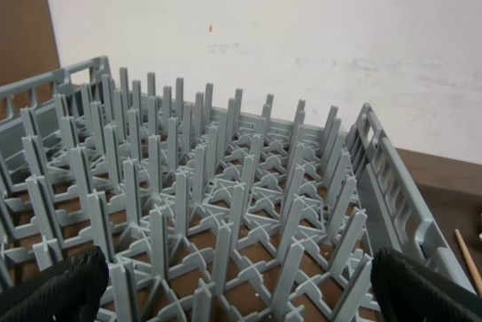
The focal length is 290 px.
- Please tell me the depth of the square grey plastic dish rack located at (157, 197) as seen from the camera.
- 34.5 cm
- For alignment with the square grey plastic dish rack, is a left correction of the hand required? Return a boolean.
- True
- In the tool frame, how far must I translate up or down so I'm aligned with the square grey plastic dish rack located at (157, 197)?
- Down by 11.7 cm
